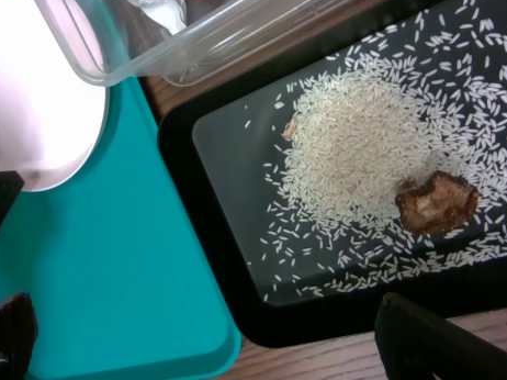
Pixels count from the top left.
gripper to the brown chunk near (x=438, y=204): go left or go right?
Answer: Right
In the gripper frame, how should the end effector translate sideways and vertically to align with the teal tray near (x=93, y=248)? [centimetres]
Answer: 10.8 cm left / 13.1 cm down
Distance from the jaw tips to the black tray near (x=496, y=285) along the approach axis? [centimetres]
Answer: Roughly 11.5 cm
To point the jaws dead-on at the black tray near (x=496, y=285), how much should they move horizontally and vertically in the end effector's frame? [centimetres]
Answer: 19.4 cm right / 9.0 cm down
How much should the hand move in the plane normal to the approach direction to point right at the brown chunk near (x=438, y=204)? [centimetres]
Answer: 14.4 cm right / 3.3 cm down
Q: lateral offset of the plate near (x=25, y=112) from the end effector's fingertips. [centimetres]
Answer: 16.8 cm left
